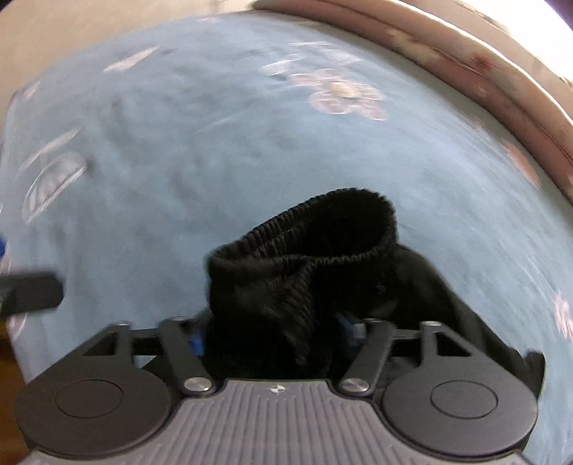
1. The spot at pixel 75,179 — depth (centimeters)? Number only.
24.3
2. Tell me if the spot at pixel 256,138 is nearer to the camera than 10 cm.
No.
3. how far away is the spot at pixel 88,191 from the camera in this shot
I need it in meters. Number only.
0.235
